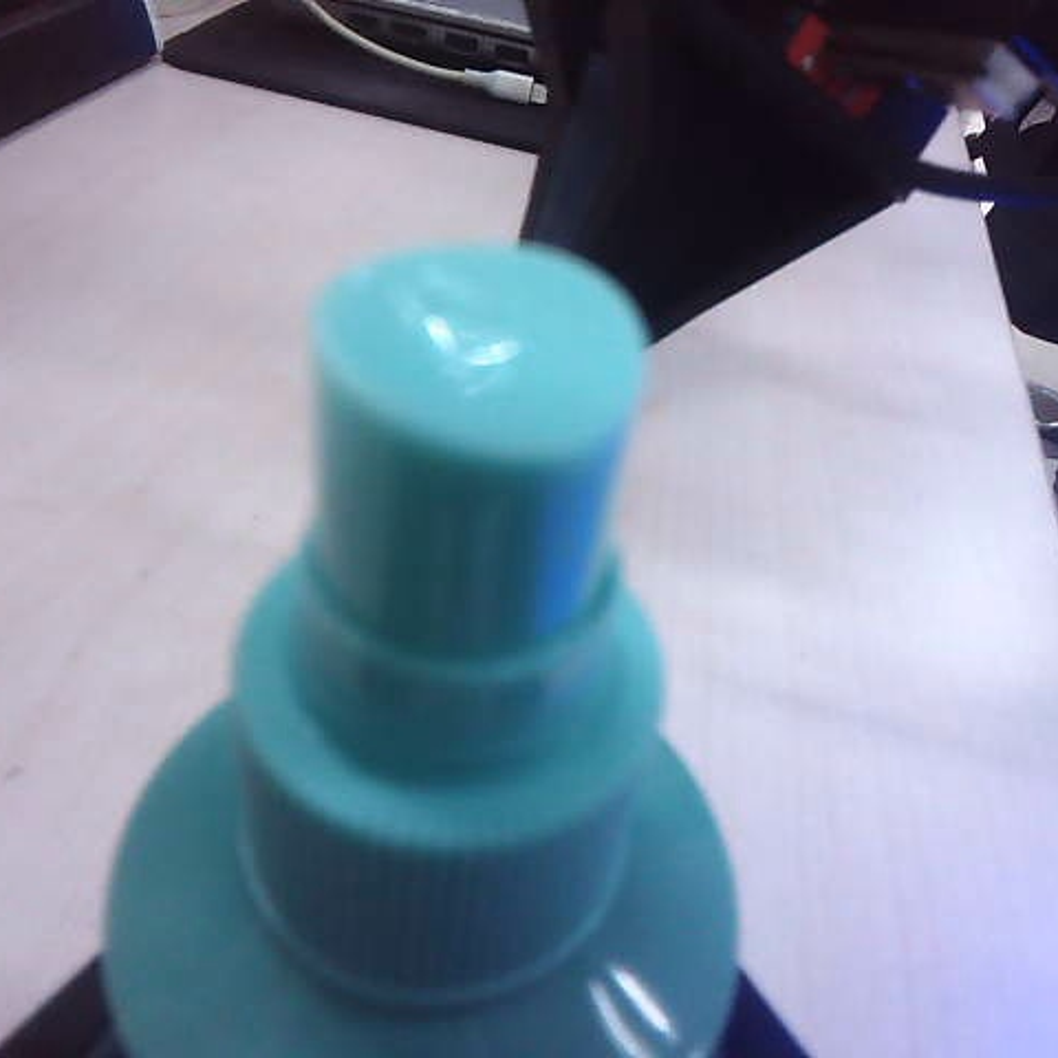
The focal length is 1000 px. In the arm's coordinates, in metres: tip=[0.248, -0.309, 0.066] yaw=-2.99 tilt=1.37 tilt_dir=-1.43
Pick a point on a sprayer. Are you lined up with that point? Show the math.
Sprayer: at (468, 508)
Where the gripper would land if lowered vertically: (421, 932)
Gap right in the image ≈ 0.004 m
Gap up in the image ≈ -0.003 m
Image right, in the arm's axes = (cos(yaw), sin(yaw)) = (cos(-2.99), sin(-2.99)) = (-0.989, -0.151)
Image up, in the arm's axes = (-sin(yaw), cos(yaw)) = (0.151, -0.989)
Move = gap right × image right + gap up × image up = 0.004 × (-0.989, -0.151) + (-0.003) × (0.151, -0.989) = (-0.004, 0.002) m
Target = tip + move = (0.248, -0.309) + (-0.004, 0.002) = (0.244, -0.307) m
Distance to move = √((-0.004)² + 0.002²) = 0.004 m
Lined up (within 0.02 m)? 0.004 < 0.02, so yes
